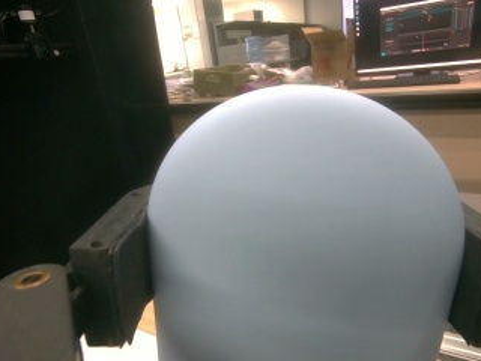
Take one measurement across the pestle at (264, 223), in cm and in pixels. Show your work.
True size ≈ 7.2 cm
Edge pixels: (151, 223), (463, 223)
Size in pixels = 463 - 151 = 312 px
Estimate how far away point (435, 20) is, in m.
1.446
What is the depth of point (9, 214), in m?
1.085
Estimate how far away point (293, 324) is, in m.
0.069
